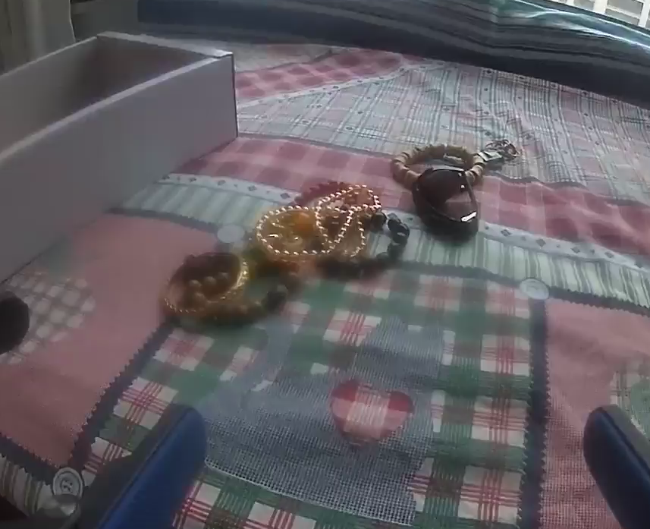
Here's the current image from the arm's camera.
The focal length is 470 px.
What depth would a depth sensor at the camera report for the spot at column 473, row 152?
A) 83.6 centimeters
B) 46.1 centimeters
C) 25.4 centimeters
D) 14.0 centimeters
B)

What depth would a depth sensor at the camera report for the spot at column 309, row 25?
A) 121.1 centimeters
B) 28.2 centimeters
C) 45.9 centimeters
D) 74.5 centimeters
D)

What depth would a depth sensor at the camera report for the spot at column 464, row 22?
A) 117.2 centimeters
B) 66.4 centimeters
B)

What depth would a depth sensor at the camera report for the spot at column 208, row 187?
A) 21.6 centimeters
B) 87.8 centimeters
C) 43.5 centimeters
C)

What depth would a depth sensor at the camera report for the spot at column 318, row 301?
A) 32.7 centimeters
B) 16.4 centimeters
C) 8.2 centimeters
A)

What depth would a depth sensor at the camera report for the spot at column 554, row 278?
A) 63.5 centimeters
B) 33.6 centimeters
B)

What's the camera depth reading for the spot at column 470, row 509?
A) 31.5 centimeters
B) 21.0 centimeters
B)

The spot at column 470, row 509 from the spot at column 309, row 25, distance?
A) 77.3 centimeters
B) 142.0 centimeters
A)

